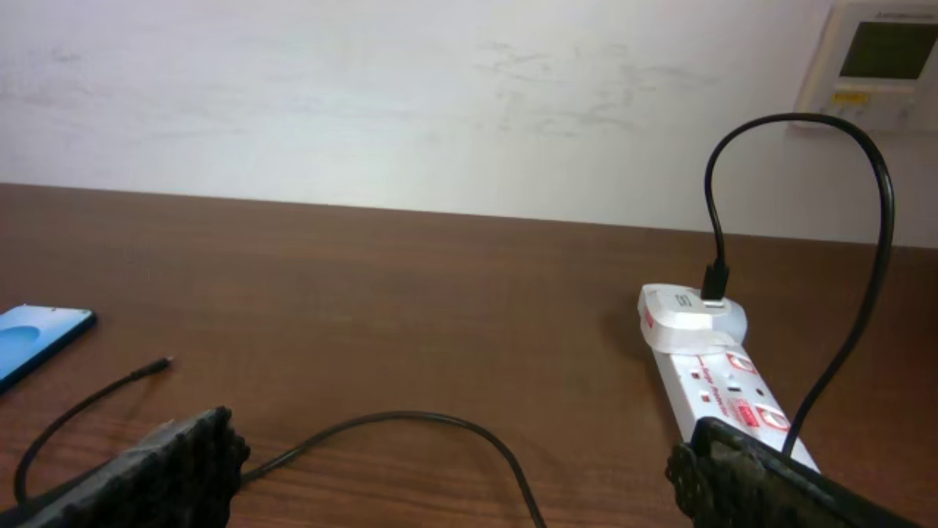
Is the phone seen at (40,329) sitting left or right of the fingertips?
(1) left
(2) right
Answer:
1
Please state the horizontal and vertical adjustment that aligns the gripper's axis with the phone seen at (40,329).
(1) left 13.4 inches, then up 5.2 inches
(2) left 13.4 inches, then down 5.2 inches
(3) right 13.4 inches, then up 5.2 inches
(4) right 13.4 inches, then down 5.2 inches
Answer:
2
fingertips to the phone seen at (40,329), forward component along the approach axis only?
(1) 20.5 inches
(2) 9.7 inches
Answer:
2
